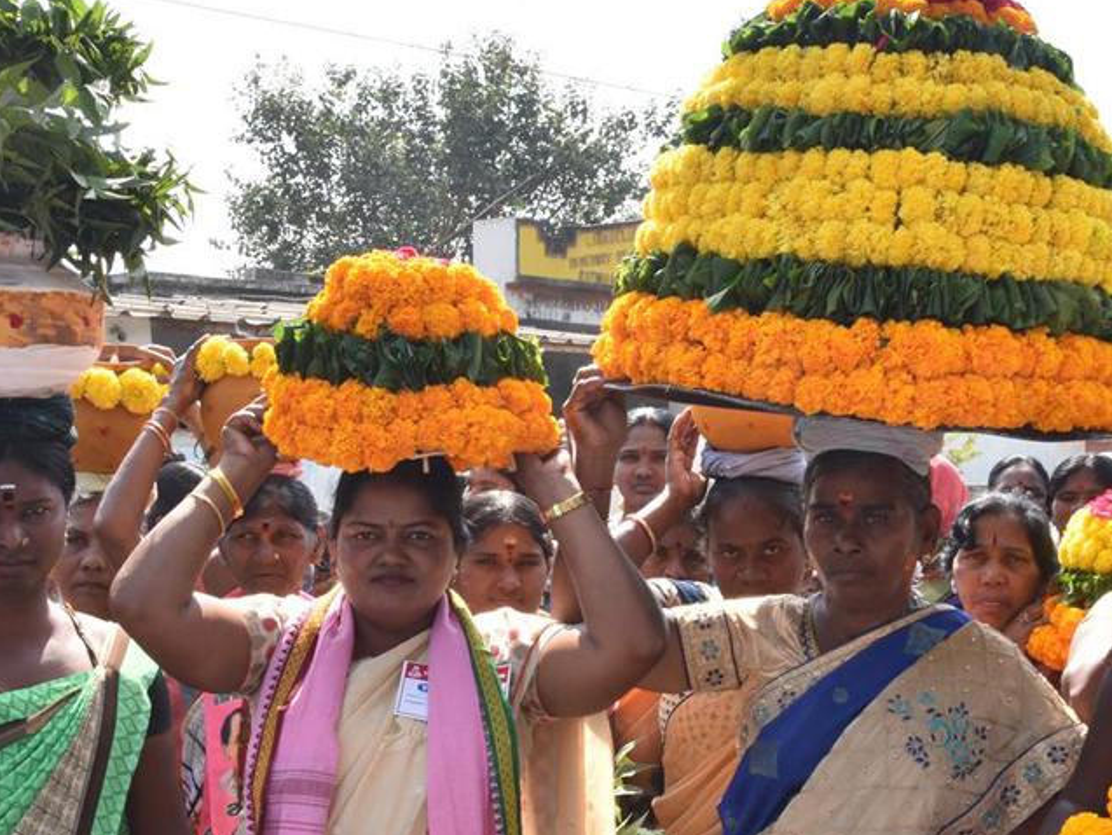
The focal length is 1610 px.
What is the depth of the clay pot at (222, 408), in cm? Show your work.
Edge pixels: (261, 379), (203, 449)
Actual span ≈ 24.7 cm
Apparent span = √((261 − 203)² + (449 − 379)²) = 91 px
Depth = focal length × actual span ÷ apparent span = 1610 × 24.7 ÷ 91 = 437.0 cm
